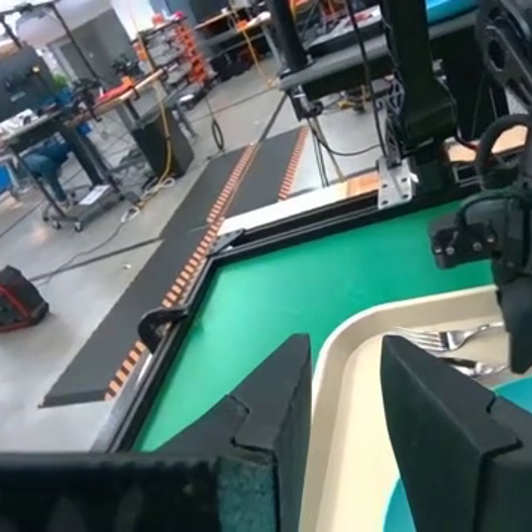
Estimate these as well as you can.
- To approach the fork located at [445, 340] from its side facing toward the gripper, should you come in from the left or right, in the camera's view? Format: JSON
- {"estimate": "left"}
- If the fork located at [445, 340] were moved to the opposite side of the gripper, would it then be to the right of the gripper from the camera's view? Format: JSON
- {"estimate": "no"}
